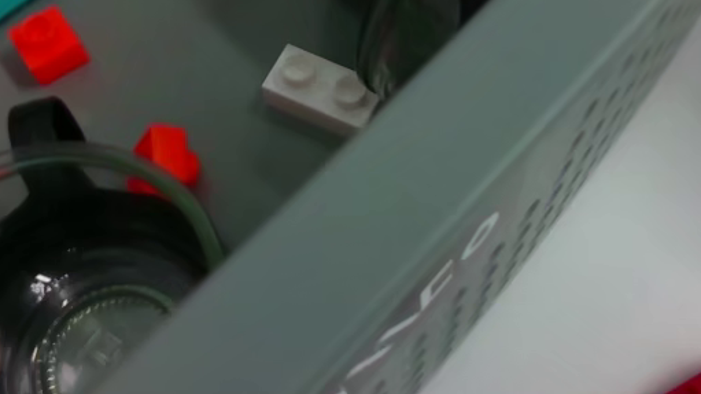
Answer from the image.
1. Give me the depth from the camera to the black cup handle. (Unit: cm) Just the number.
20.4
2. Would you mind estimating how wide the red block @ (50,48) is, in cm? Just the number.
1.6
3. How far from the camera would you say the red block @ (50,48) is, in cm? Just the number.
23.8
